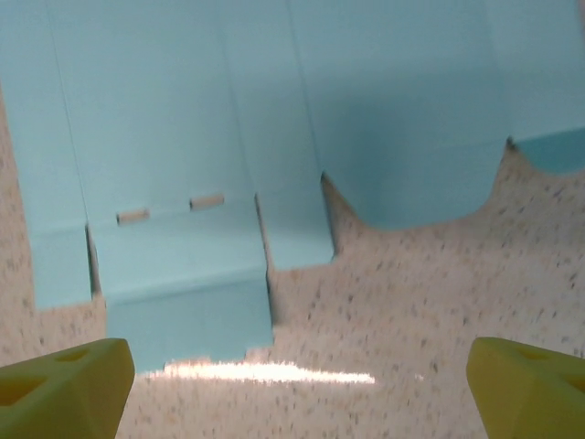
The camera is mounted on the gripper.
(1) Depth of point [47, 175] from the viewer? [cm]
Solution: Approximately 21.1 centimeters.
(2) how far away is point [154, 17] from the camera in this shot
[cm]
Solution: Approximately 20.5 centimeters.
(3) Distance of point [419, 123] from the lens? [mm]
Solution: Approximately 196 millimeters.
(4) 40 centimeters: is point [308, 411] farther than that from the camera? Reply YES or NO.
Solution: NO.
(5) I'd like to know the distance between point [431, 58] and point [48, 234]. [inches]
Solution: Approximately 9.6 inches.
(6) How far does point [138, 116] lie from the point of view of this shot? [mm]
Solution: Approximately 207 millimeters.
